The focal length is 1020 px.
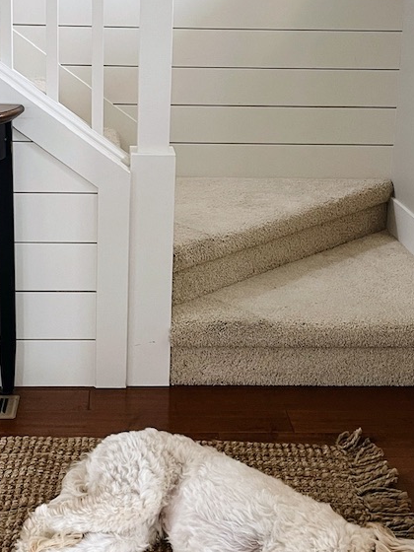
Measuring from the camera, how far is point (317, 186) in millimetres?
3753

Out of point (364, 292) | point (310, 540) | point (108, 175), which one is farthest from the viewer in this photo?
point (364, 292)

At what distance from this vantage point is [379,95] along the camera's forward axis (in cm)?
383

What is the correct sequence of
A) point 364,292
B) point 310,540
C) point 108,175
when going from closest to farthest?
point 310,540
point 108,175
point 364,292

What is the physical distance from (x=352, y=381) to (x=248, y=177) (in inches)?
44.2

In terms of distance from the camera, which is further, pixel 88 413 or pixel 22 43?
pixel 22 43

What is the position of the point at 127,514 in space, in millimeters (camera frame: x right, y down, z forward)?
(-158, 467, 2055)

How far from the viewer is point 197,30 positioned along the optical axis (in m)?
3.69

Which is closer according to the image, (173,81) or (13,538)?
(13,538)

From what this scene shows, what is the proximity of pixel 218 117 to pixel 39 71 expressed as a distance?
692 mm

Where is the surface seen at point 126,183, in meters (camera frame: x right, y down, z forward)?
(-0.22, -0.25, 2.74)

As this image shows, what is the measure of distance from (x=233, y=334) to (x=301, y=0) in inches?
56.5

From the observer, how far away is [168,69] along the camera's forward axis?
8.86 feet

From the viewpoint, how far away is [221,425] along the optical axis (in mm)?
2734

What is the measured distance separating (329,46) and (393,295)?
1089 mm

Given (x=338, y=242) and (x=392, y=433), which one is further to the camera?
(x=338, y=242)

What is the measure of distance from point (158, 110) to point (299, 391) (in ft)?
2.99

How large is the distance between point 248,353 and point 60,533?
3.50 feet

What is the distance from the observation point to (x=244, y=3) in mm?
3685

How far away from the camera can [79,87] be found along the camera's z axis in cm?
370

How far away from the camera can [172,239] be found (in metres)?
2.92

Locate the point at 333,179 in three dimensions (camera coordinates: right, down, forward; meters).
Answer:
(0.48, -0.37, 3.89)

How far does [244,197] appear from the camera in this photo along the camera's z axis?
3.57 meters
